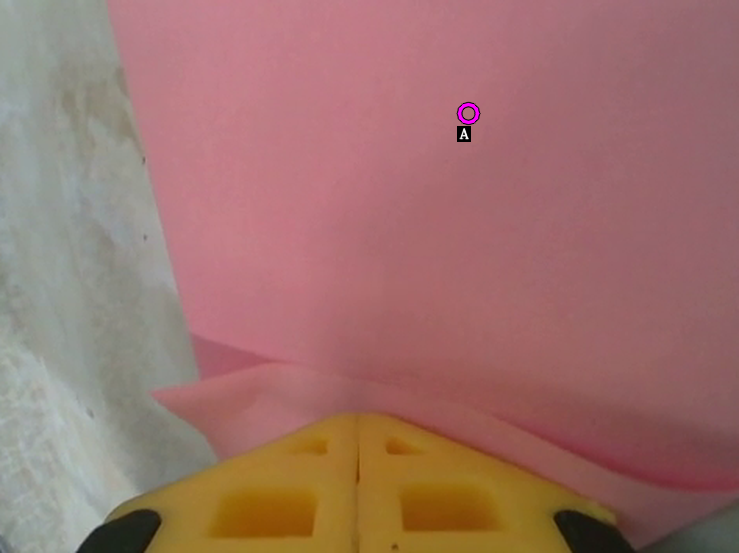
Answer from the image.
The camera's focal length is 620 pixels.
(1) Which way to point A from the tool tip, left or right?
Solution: Right
